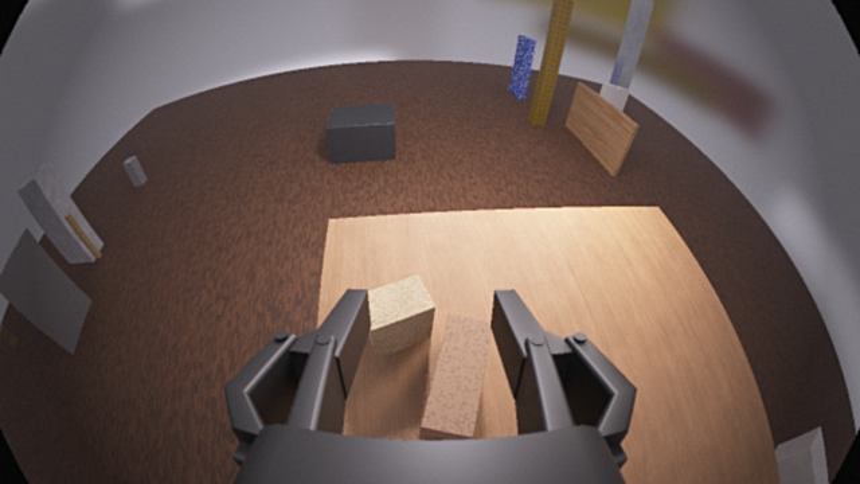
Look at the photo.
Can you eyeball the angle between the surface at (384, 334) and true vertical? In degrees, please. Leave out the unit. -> 0
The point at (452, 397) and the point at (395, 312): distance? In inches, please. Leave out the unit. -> 4.7
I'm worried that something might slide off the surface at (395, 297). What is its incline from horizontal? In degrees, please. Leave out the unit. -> 0
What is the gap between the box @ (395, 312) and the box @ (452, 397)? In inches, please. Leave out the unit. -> 0.7
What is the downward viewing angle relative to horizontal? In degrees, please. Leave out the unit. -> 48
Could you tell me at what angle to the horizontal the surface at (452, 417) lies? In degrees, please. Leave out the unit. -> 0
